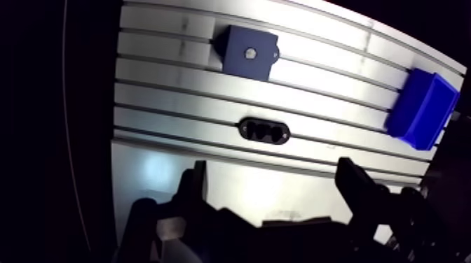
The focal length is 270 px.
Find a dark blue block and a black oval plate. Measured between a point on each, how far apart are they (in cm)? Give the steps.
Dark blue block: at (247, 52), depth ≈ 39.6 cm
Black oval plate: at (264, 131), depth ≈ 51.5 cm
Gap in the image plane ≈ 12.6 cm
Depth gap = 51.5 − 39.6 = 11.9 cm
Total distance = √(gap in the image plane² + depth gap²) = √(12.6² + 11.9²) = 17.3 cm
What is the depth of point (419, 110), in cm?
43.1
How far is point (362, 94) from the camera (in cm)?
49.7
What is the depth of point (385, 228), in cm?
65.2
